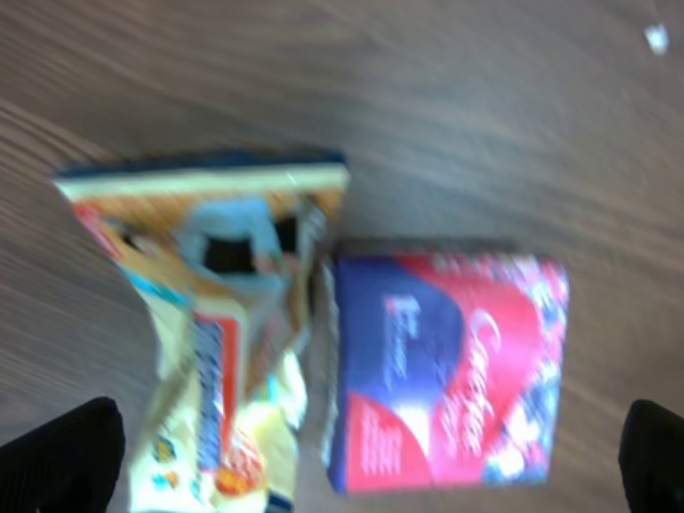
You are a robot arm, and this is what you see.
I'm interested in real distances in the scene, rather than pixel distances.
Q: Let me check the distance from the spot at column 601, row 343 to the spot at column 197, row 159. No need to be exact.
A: Approximately 28 cm.
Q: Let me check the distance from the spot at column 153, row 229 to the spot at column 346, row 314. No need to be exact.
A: Approximately 10 cm.
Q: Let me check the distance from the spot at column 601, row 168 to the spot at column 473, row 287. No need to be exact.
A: Approximately 13 cm.
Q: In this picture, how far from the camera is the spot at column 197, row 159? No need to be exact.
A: Approximately 27 cm.
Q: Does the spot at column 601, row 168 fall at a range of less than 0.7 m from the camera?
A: Yes.
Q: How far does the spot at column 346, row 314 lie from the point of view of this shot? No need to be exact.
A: Approximately 24 cm.
